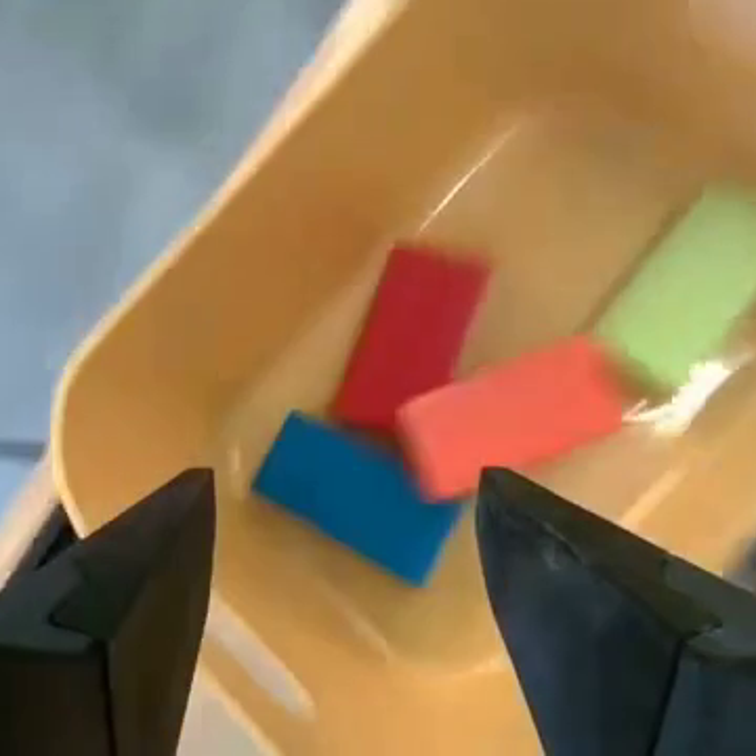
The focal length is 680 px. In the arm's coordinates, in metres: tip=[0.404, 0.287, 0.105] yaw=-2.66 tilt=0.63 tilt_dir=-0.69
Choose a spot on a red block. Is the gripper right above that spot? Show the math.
Red block: pixel (412, 332)
Where the gripper would land: (413, 519)
Offset right in the picture ~ 0.002 m
Offset up in the picture ~ 0.054 m
Picture right, in the arm's axes = (cos(yaw), sin(yaw)) = (cos(-2.66), sin(-2.66)) = (-0.886, -0.463)
Picture up, in the arm's axes = (-sin(yaw), cos(yaw)) = (0.463, -0.886)
Move = offset right * picture right + offset up * picture up = 0.002 * (-0.886, -0.463) + 0.054 * (0.463, -0.886) = (0.023, -0.049) m
Target = tip + move = (0.404, 0.287) + (0.023, -0.049) = (0.427, 0.238) m
Distance to move = sqrt(0.023**2 + (-0.049)**2) = 0.054 m
Lined up (within 0.02 m)? 0.054 >= 0.02, so no
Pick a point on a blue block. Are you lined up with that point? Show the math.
Blue block: pixel (353, 494)
Where the gripper would land: (413, 519)
Offset right in the picture ~ -0.018 m
Offset up in the picture ~ 0.007 m
Picture right, in the arm's axes = (cos(yaw), sin(yaw)) = (cos(-2.66), sin(-2.66)) = (-0.886, -0.463)
Picture up, in the arm's axes = (-sin(yaw), cos(yaw)) = (0.463, -0.886)
Move = offset right * picture right + offset up * picture up = -0.018 * (-0.886, -0.463) + 0.007 * (0.463, -0.886) = (0.019, 0.002) m
Target = tip + move = (0.404, 0.287) + (0.019, 0.002) = (0.423, 0.289) m
Distance to move = sqrt(0.019**2 + 0.002**2) = 0.019 m
Lined up (within 0.02 m)? 0.019 < 0.02, so yes
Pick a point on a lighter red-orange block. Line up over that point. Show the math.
Lighter red-orange block: pixel (517, 412)
Where the gripper would land: (413, 519)
Offset right in the picture ~ 0.030 m
Offset up in the picture ~ 0.028 m
Picture right, in the arm's axes = (cos(yaw), sin(yaw)) = (cos(-2.66), sin(-2.66)) = (-0.886, -0.463)
Picture up, in the arm's axes = (-sin(yaw), cos(yaw)) = (0.463, -0.886)
Move = offset right * picture right + offset up * picture up = 0.030 * (-0.886, -0.463) + 0.028 * (0.463, -0.886) = (-0.014, -0.039) m
Target = tip + move = (0.404, 0.287) + (-0.014, -0.039) = (0.390, 0.248) m
Distance to move = sqrt((-0.014)**2 + (-0.039)**2) = 0.041 m
Lined up before moving (within 0.02 m)? 0.041 >= 0.02, so no
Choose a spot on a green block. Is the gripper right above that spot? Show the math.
Green block: pixel (702, 282)
Where the gripper would land: (413, 519)
Offset right in the picture ~ 0.082 m
Offset up in the picture ~ 0.063 m
Picture right, in the arm's axes = (cos(yaw), sin(yaw)) = (cos(-2.66), sin(-2.66)) = (-0.886, -0.463)
Picture up, in the arm's axes = (-sin(yaw), cos(yaw)) = (0.463, -0.886)
Move = offset right * picture right + offset up * picture up = 0.082 * (-0.886, -0.463) + 0.063 * (0.463, -0.886) = (-0.043, -0.094) m
Target = tip + move = (0.404, 0.287) + (-0.043, -0.094) = (0.361, 0.193) m
Distance to move = sqrt((-0.043)**2 + (-0.094)**2) = 0.103 m
Lined up (within 0.02 m)? 0.103 >= 0.02, so no
